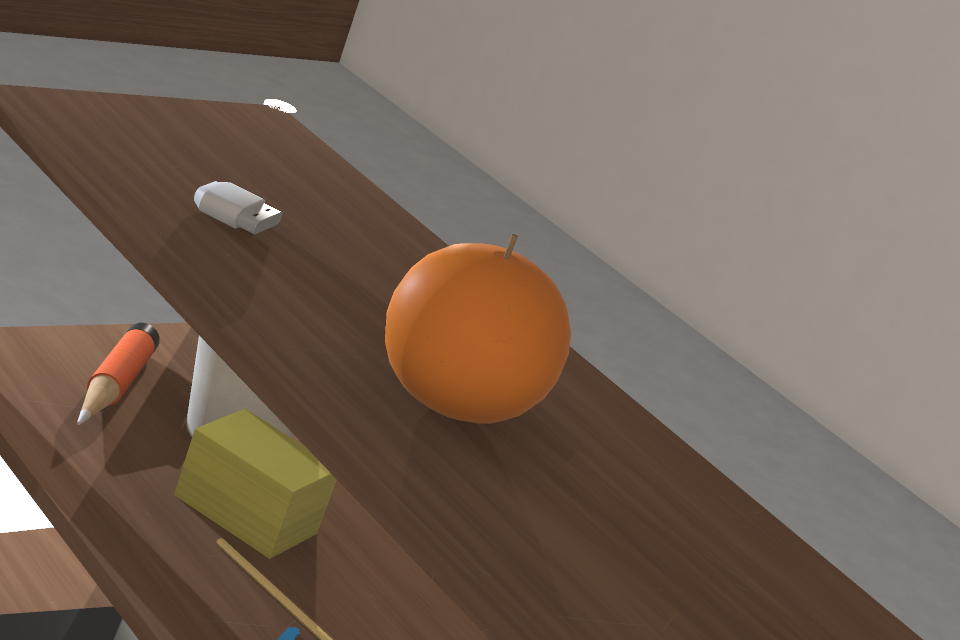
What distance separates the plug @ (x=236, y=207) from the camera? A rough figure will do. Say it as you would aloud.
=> eighty-one centimetres
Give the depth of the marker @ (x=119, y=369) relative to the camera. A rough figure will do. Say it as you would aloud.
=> ninety-two centimetres
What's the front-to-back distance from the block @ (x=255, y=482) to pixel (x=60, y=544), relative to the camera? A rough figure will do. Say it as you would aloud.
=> twenty centimetres
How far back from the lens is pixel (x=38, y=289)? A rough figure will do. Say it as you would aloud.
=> three hundred twenty-three centimetres
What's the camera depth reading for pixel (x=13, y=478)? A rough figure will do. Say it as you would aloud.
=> one hundred eleven centimetres
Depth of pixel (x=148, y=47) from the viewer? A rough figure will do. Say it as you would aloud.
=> four hundred sixty-six centimetres
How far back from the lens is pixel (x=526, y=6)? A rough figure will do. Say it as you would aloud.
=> four hundred fifty-six centimetres
